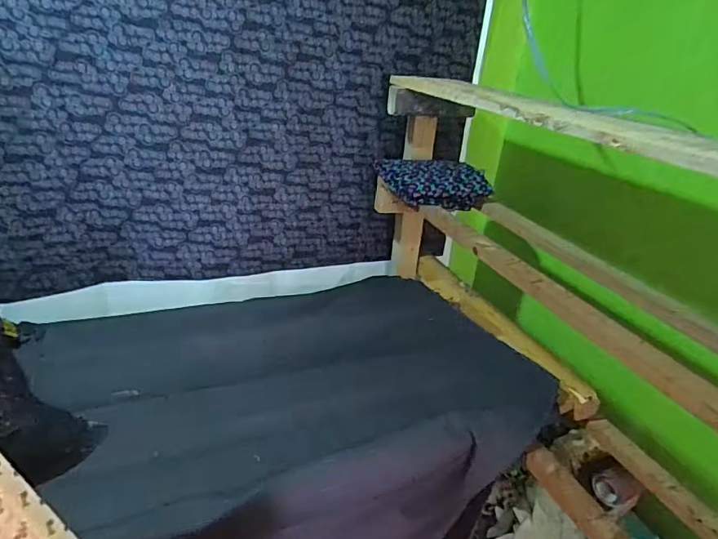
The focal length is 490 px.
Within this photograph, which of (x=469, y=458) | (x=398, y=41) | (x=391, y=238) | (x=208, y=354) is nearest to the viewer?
(x=469, y=458)

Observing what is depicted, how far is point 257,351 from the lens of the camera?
3.020ft

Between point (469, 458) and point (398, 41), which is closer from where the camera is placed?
point (469, 458)

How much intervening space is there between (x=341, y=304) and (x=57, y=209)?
1.882ft

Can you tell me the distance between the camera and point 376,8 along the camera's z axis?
3.253 feet

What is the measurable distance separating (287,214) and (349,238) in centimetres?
17.5

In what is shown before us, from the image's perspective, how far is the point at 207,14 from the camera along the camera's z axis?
0.88 meters

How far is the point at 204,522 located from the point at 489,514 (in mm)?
541

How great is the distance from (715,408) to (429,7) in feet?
3.01

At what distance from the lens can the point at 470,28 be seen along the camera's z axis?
107.6cm

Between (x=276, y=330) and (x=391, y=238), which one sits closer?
(x=276, y=330)

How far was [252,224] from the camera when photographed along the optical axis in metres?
1.09

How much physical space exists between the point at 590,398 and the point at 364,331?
0.40 metres

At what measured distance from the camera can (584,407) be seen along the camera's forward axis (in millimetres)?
792

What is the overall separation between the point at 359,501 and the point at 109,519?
299 mm

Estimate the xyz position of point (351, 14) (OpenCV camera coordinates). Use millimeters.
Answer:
(-16, -512, 980)

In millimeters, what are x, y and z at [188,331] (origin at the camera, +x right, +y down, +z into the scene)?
(-318, 115, 908)

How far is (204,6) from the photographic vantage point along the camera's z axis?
0.88m

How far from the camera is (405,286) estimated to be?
0.96m

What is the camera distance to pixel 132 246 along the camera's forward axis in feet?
3.36

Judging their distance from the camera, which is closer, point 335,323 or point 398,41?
point 335,323

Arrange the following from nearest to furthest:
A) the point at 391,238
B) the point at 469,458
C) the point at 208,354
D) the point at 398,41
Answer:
the point at 469,458 → the point at 208,354 → the point at 398,41 → the point at 391,238

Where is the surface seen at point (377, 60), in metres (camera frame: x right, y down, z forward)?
(0.039, -0.445, 1.041)
